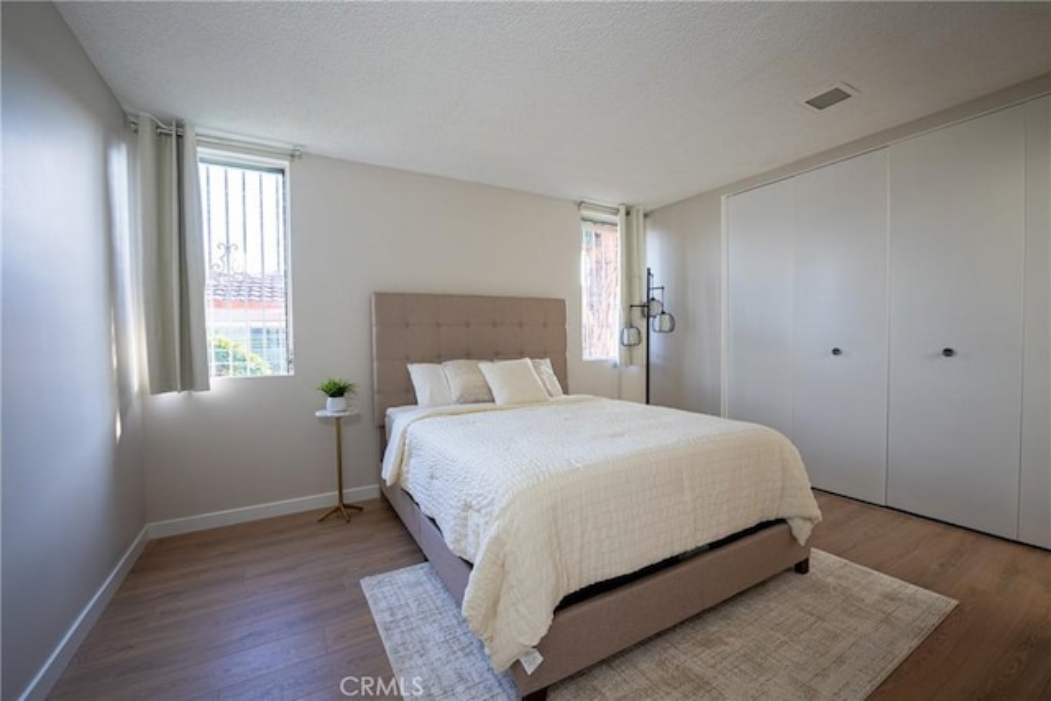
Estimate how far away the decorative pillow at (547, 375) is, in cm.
343.9
